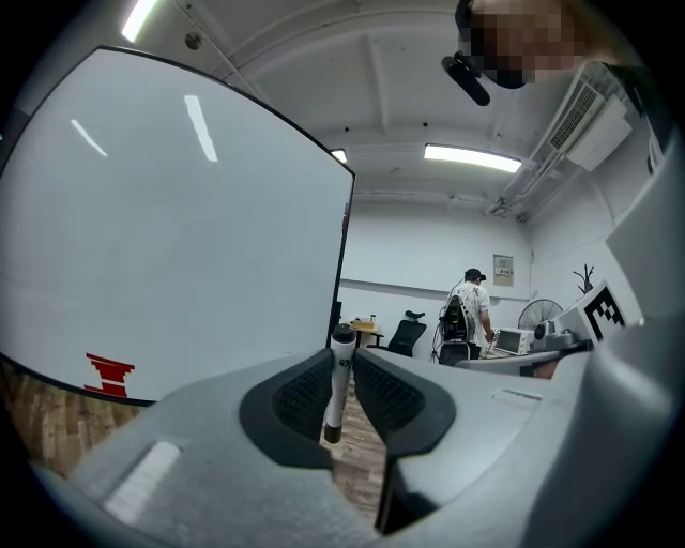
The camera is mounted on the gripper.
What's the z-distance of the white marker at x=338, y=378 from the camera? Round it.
roughly 0.1 m
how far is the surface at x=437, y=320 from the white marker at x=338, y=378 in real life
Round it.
roughly 3.0 m
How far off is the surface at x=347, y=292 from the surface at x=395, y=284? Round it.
roughly 0.9 m
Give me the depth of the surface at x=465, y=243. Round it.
roughly 2.6 m
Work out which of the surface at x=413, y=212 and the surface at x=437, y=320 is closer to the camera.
the surface at x=437, y=320
